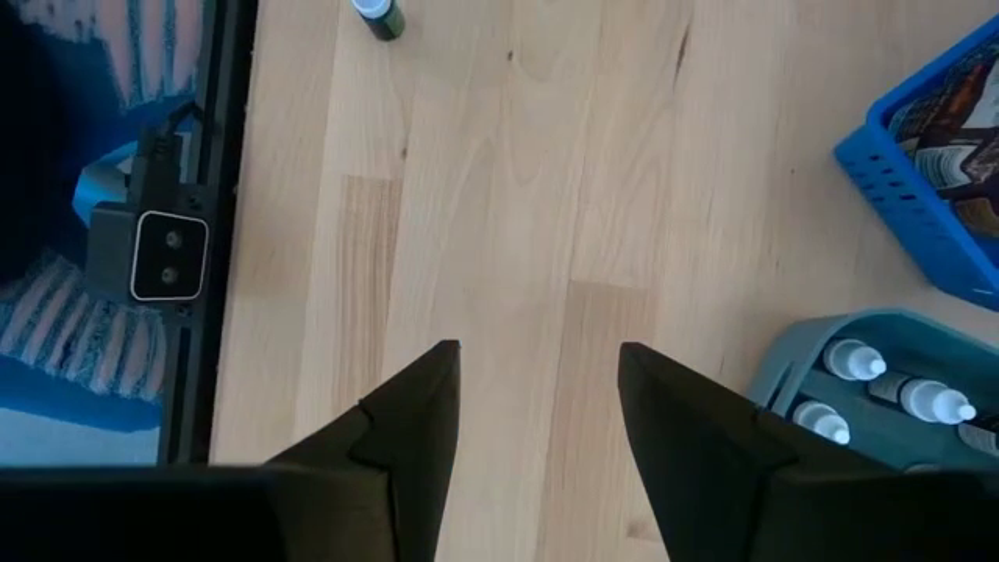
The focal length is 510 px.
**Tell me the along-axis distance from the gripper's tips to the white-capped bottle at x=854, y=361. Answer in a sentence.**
The forward distance from the fingertips along the gripper's axis to the white-capped bottle at x=854, y=361 is 3.6 inches.

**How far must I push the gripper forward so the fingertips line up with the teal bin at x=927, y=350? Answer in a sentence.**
Along where the gripper points, the separation between its tips and the teal bin at x=927, y=350 is 3.8 inches.

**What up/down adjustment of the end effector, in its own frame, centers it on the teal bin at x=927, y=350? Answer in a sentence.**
The gripper's vertical error to the teal bin at x=927, y=350, expressed in its own frame, is 2.0 inches down.

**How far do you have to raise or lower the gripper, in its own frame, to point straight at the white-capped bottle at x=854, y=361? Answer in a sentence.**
The gripper's vertical error to the white-capped bottle at x=854, y=361, expressed in its own frame, is 2.1 inches down.

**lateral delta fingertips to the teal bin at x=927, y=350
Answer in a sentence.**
The horizontal offset in the image from the tool tip to the teal bin at x=927, y=350 is 6.9 inches right.

